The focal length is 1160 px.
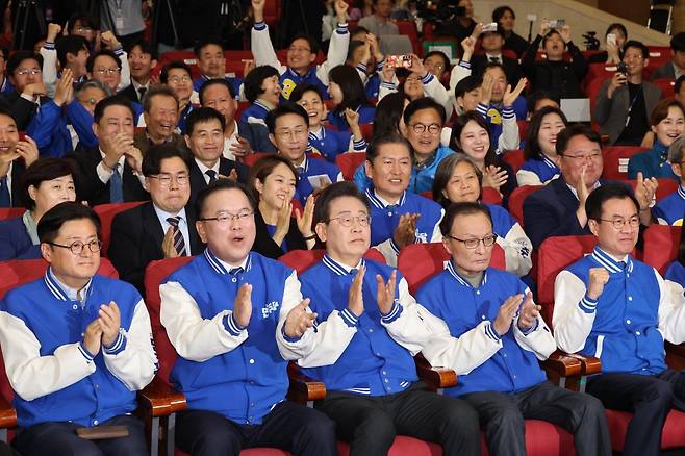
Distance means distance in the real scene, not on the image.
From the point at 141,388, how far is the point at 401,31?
677 centimetres

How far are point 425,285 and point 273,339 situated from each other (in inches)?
24.1

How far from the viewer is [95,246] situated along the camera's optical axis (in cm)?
345

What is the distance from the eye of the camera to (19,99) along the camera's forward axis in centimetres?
588

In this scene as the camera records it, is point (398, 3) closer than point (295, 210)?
No

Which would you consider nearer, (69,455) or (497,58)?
(69,455)

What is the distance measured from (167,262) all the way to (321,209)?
546mm

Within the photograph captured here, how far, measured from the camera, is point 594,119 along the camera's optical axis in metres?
7.70

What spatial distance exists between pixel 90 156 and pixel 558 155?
2.07 meters

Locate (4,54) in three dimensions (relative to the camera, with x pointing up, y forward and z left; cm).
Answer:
(115, 773, 224)

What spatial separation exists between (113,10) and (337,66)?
7.19 ft

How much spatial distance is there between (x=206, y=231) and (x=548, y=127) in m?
2.47

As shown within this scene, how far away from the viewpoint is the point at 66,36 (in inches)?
287

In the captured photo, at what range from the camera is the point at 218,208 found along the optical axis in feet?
12.1

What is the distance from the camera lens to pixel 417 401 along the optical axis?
3674 millimetres

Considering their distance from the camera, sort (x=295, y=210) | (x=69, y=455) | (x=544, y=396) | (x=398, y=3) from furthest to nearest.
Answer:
(x=398, y=3), (x=295, y=210), (x=544, y=396), (x=69, y=455)

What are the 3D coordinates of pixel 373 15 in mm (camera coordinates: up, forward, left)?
(1744, 9531, -252)

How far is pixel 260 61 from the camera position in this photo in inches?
304

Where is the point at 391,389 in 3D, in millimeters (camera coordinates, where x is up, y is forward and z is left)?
(-521, 3744, -159)

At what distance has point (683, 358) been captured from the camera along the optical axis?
166 inches

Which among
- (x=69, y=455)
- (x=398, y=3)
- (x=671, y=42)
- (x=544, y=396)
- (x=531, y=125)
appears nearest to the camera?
(x=69, y=455)

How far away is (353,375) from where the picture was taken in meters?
3.74

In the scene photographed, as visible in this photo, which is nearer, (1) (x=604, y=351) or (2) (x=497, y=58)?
(1) (x=604, y=351)
